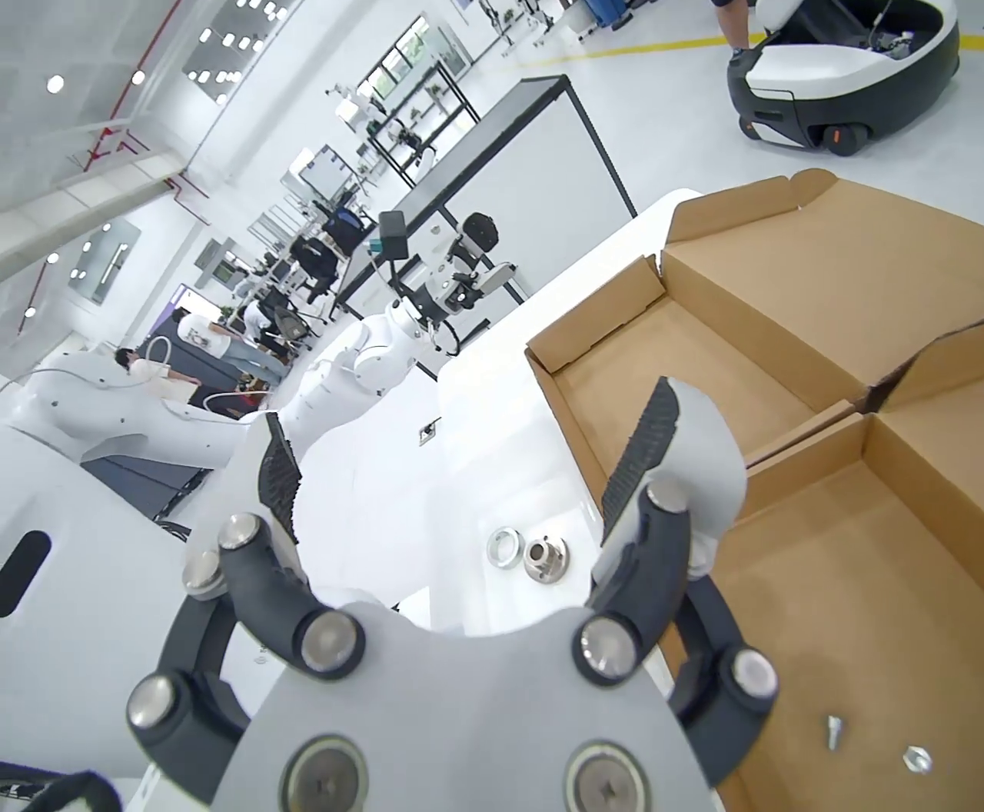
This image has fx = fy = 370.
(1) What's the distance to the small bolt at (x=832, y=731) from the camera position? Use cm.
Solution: approx. 20.3 centimeters
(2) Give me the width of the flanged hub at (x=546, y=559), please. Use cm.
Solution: approx. 5.1 centimeters
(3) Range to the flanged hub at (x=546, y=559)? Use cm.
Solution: approx. 39.7 centimeters
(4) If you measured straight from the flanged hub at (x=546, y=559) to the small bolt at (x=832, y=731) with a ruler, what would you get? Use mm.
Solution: approx. 252 millimeters
